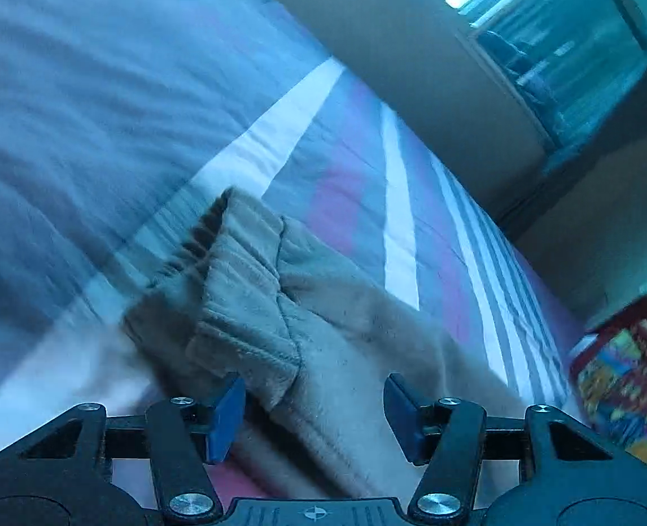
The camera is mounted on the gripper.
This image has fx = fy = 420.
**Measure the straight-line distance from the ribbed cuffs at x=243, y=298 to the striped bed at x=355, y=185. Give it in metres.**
0.355 meters

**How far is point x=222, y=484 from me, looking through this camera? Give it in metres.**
0.167 meters

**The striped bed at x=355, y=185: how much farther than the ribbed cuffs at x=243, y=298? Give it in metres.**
0.326 meters

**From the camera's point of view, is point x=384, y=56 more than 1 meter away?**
Yes

